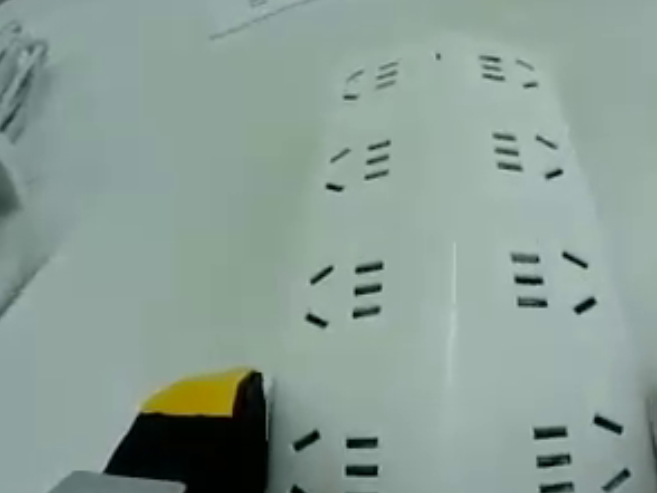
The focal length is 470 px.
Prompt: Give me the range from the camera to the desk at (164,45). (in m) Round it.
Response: 0.30 meters

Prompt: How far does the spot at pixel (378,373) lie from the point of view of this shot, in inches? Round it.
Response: 4 inches

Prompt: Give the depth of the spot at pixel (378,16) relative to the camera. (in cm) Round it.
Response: 26 centimeters

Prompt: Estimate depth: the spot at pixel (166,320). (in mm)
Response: 165 millimeters

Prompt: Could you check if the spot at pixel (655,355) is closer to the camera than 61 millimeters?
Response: no

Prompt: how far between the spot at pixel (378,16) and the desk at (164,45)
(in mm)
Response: 154 millimeters

